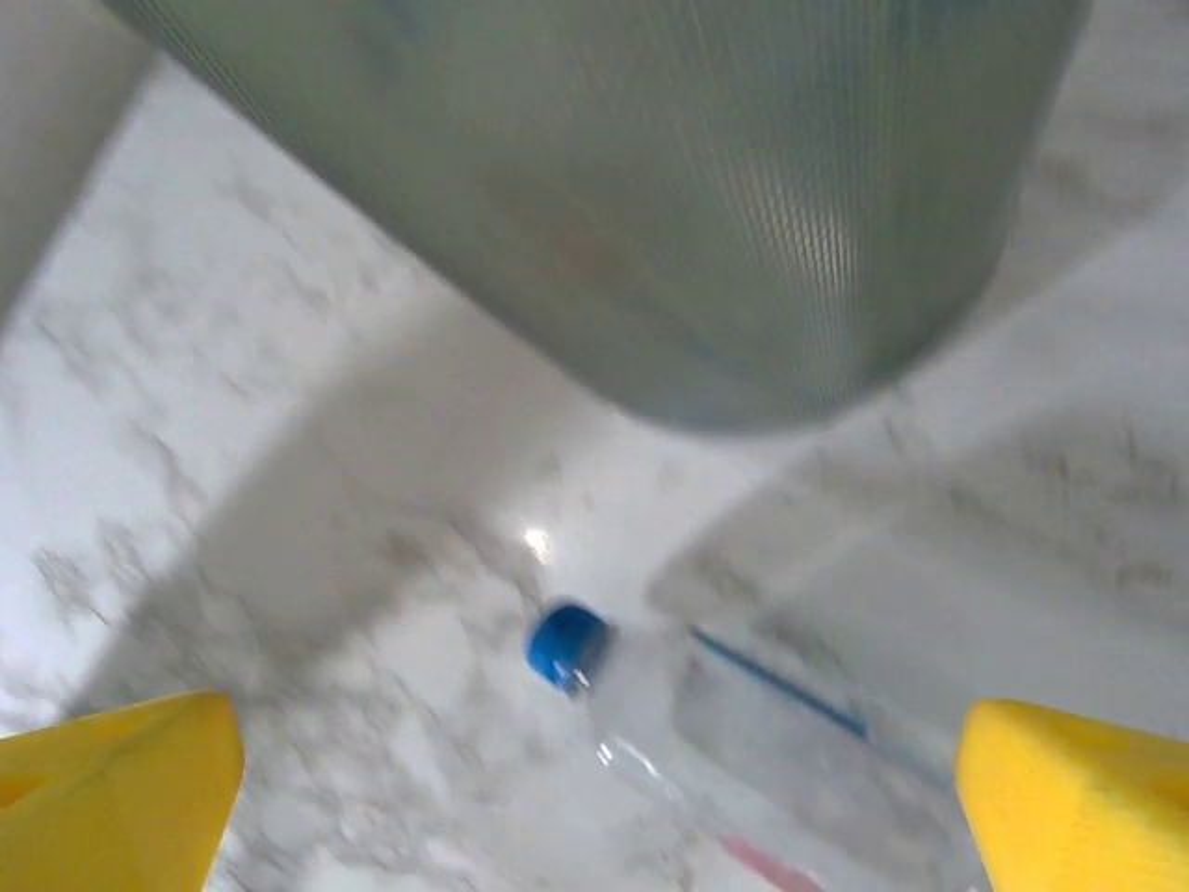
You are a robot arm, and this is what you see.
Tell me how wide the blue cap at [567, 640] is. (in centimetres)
2.4 centimetres
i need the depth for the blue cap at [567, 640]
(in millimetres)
263 millimetres
